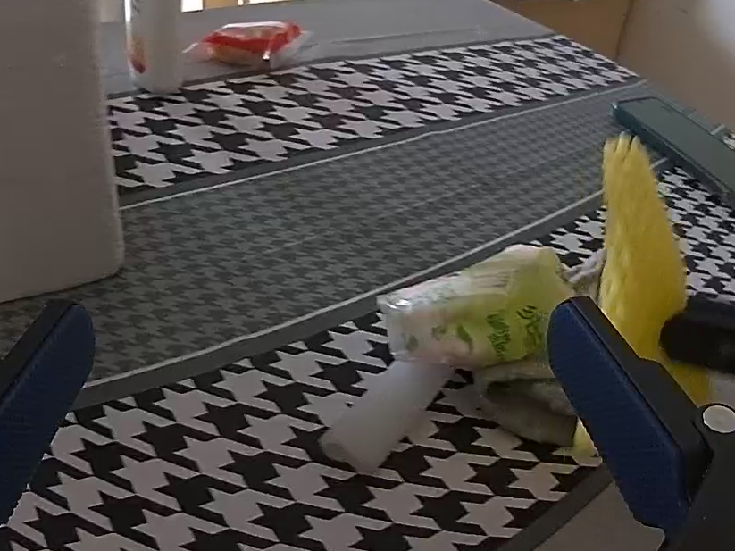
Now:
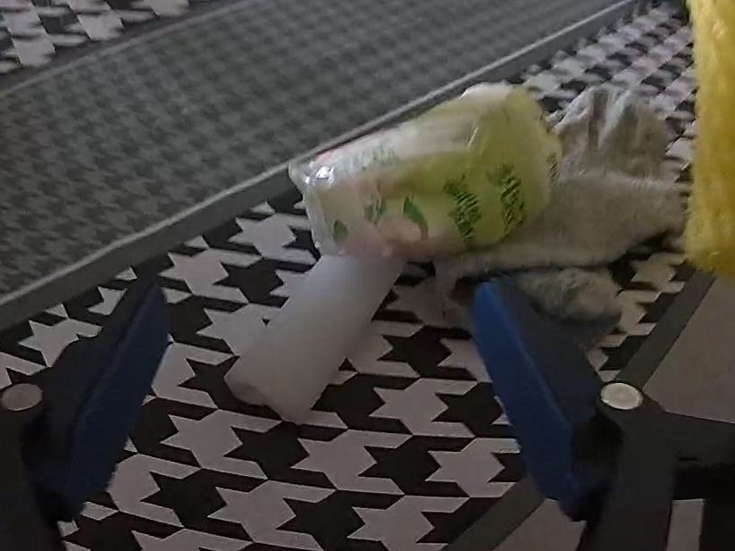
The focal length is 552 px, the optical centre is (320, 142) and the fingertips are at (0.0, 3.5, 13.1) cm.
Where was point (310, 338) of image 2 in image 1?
[381, 418]
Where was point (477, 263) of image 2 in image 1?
[505, 373]
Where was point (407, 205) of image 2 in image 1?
[460, 329]
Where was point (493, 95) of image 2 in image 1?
[527, 253]
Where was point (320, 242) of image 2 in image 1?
[396, 351]
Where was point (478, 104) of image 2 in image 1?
[515, 260]
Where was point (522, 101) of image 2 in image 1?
[548, 259]
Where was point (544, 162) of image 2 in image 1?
[560, 304]
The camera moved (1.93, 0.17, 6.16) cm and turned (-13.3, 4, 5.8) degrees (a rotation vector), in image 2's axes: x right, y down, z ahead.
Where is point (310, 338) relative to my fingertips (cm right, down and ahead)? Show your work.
Same point in image 1: (381, 418)
Lens distortion: too large to triangulate
Depth by eye ≈ 13.3 cm
Right of the camera ≈ -0.2 cm
Down from the camera ≈ 4.9 cm
Offset = (right, down, depth) − fingertips = (-0.2, 4.9, 13.3) − (0.0, 3.5, 13.1) = (-0.2, 1.4, 0.2) cm
Between the fingers? maybe
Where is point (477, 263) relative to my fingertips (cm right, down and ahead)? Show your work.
Same point in image 1: (505, 373)
Lens distortion: too large to triangulate
Depth by eye ≈ 14.0 cm
Right of the camera ≈ 4.2 cm
Down from the camera ≈ 3.2 cm
Offset = (right, down, depth) − fingertips = (4.2, 3.2, 14.0) − (0.0, 3.5, 13.1) = (4.2, -0.3, 0.9) cm
Between the fingers? maybe
